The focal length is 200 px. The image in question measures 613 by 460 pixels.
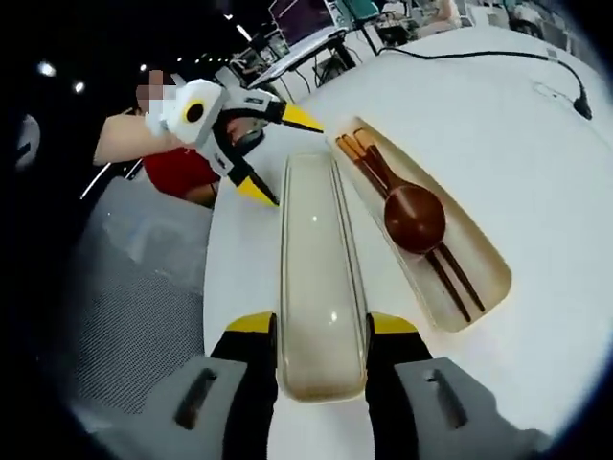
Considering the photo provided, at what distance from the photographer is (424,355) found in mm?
61

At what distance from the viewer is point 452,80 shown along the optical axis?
19.3 cm

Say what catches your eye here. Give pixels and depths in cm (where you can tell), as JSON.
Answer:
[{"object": "wooden spoon", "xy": [414, 219], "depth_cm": 11.1}, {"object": "white table", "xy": [536, 126]}, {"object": "cutlery case", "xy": [479, 287], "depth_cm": 8.8}, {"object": "pale lid", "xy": [316, 277], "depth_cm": 13.7}]

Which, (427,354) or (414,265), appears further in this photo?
(414,265)

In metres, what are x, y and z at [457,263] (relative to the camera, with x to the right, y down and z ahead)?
(0.089, 0.024, 0.104)

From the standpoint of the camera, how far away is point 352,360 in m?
0.097

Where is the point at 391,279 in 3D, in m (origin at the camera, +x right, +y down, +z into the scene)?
(0.051, 0.038, 0.130)

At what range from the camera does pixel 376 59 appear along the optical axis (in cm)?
38.9

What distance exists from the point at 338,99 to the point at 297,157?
0.206m

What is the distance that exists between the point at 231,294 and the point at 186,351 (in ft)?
0.397

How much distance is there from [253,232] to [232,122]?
0.489ft

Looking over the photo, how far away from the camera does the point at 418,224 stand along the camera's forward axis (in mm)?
107

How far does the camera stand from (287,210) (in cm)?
18.5

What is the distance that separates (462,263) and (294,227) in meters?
0.131

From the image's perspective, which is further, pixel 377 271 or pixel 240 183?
pixel 240 183

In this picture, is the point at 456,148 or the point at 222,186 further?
the point at 222,186

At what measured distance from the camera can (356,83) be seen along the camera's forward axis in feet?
1.132

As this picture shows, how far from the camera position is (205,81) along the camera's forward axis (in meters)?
0.150
